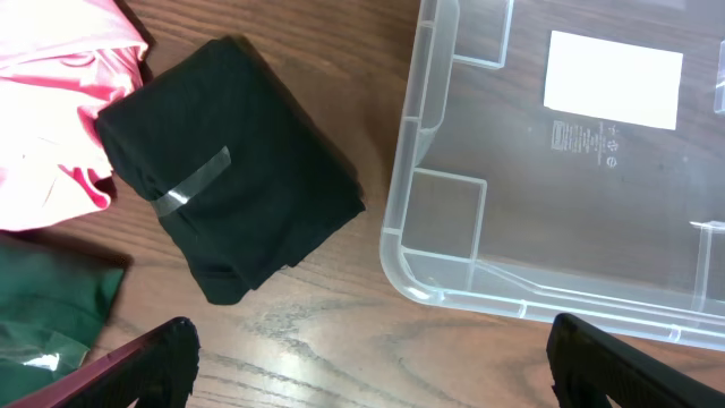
### Along the approach direction, how far is the coral-pink cloth at x=74, y=47 past the fingertips? Round it.
Roughly 22 centimeters.

### If the hand keeps moving straight where it points, how far until the fingertips are level with the dark cloth at x=280, y=200? Round it.
Roughly 17 centimeters.

### Looking at the image, how far left or right of the fingertips is the dark cloth at x=280, y=200? Round it.
Left 6 centimeters.

### Is the tool tip left of the coral-pink cloth at x=74, y=47? Answer yes or no.
No.

